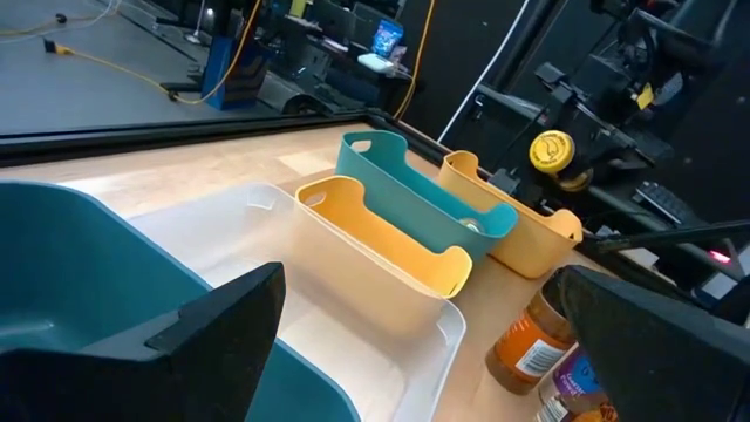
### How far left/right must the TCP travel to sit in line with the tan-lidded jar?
right by 4.5 inches

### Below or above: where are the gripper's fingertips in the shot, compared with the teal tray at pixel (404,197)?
below

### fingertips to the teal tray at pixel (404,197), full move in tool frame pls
right by 0.6 inches, down by 2.2 inches, forward by 10.3 inches

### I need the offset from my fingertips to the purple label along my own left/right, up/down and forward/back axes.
right by 5.7 inches, down by 6.5 inches, forward by 5.5 inches

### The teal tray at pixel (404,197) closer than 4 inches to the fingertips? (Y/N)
N

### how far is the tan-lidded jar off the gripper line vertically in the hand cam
down by 5.4 inches

